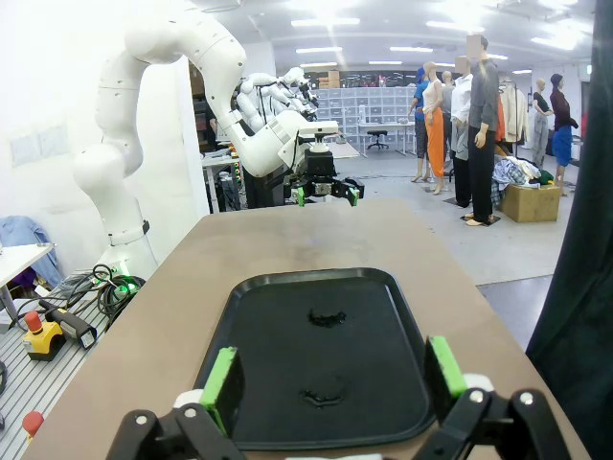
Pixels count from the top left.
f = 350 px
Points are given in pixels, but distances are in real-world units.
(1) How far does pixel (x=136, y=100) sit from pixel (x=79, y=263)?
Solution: 1.80 m
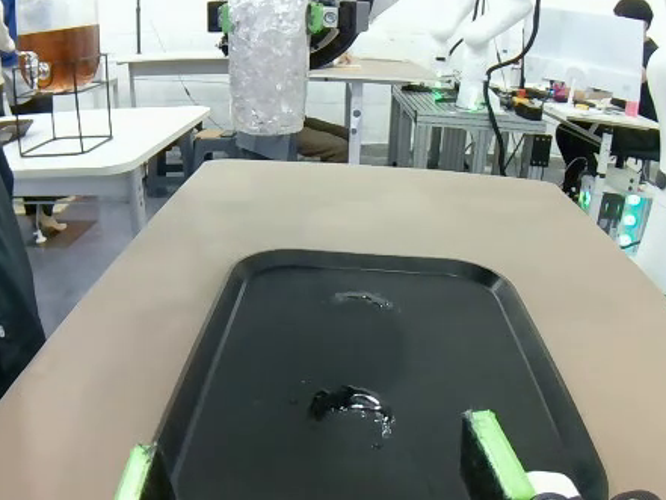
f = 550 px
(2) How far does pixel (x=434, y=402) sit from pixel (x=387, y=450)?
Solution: 0.06 m
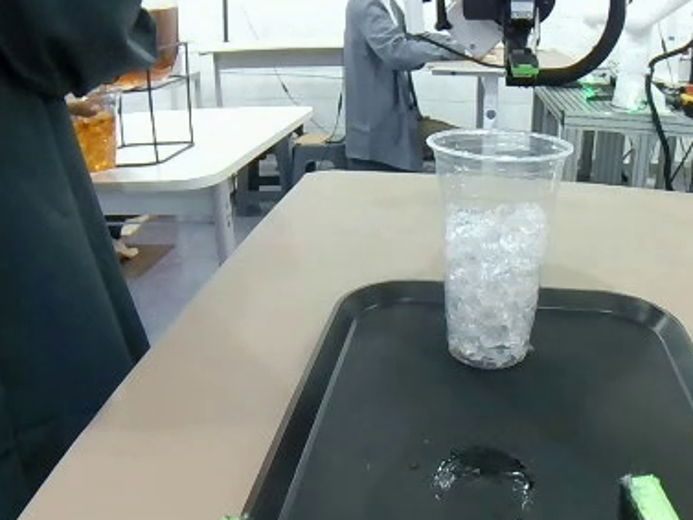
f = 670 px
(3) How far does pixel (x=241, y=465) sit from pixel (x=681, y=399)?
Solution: 0.28 m
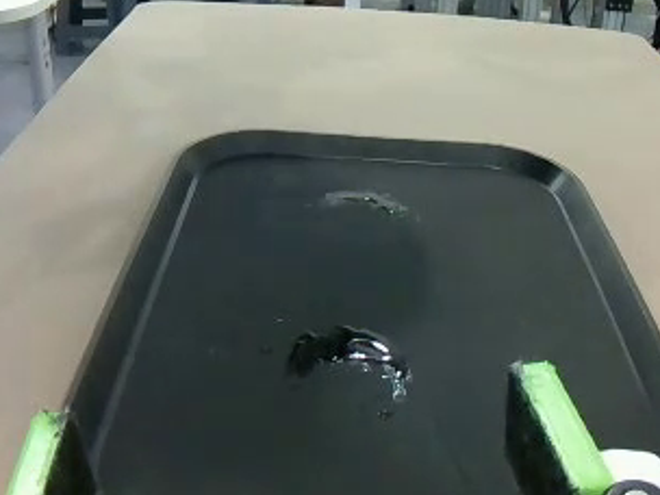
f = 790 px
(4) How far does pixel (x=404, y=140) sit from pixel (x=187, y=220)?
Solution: 0.17 m
